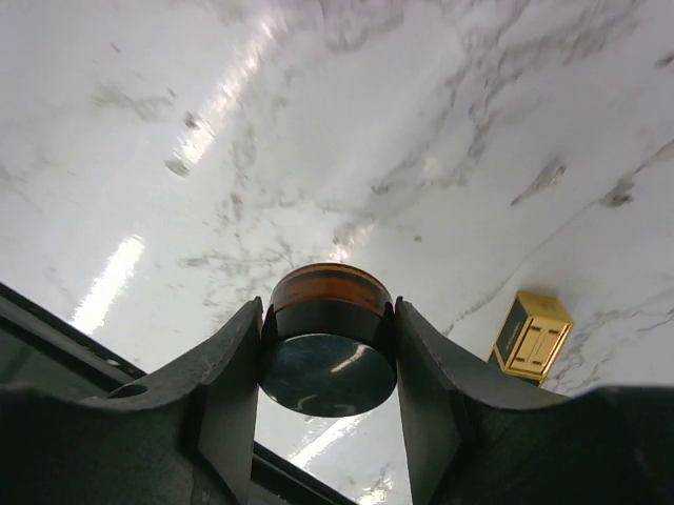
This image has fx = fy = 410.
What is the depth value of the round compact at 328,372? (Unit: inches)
Estimated at 5 inches.
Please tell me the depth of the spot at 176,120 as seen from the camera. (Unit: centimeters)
Roughly 20 centimeters.
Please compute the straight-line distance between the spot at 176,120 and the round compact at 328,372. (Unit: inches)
About 6 inches apart.
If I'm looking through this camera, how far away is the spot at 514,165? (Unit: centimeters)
Looks like 19 centimeters.
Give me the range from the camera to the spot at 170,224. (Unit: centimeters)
23 centimeters.
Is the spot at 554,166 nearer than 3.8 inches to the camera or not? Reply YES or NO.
NO
